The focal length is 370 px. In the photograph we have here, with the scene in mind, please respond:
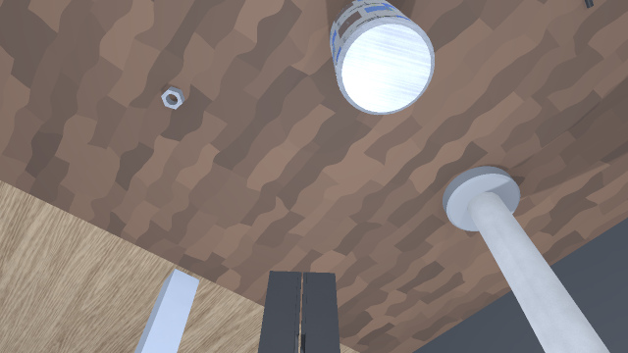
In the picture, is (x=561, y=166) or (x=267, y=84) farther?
(x=561, y=166)

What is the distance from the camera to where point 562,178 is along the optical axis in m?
0.463

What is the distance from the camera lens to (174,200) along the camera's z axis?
0.473m

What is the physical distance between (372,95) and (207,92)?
0.196 metres

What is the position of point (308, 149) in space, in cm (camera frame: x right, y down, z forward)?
(-0.6, -3.2, 43.6)

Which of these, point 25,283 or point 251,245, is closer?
point 251,245

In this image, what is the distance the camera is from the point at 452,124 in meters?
0.420

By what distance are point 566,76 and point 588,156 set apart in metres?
0.116

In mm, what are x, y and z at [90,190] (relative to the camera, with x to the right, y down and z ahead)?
(-280, 18, 463)

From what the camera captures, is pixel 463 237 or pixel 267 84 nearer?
pixel 267 84

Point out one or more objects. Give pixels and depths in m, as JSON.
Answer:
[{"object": "can", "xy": [380, 57], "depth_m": 0.270}, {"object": "nut", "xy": [171, 102], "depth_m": 0.397}]

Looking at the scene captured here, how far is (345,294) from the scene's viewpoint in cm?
57.6

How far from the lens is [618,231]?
1.863 ft

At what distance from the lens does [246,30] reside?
36.3cm

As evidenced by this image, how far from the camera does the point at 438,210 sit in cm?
48.8

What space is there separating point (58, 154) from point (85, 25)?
16.4cm

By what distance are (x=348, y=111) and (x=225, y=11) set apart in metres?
0.161

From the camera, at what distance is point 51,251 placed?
60.23 inches
